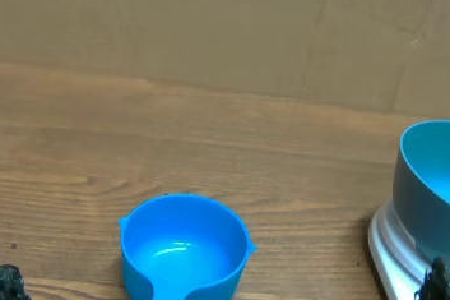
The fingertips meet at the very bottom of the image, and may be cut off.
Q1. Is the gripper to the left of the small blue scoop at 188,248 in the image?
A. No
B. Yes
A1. A

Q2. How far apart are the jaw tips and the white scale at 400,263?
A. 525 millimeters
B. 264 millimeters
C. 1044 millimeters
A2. B

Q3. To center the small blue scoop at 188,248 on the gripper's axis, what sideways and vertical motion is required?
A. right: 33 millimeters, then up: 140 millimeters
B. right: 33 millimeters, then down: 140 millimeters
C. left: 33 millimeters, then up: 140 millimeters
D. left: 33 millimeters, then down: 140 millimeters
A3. D

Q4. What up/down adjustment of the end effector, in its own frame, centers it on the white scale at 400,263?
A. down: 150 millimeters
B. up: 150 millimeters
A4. A

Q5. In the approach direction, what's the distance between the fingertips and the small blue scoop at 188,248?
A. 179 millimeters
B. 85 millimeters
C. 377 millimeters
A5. A

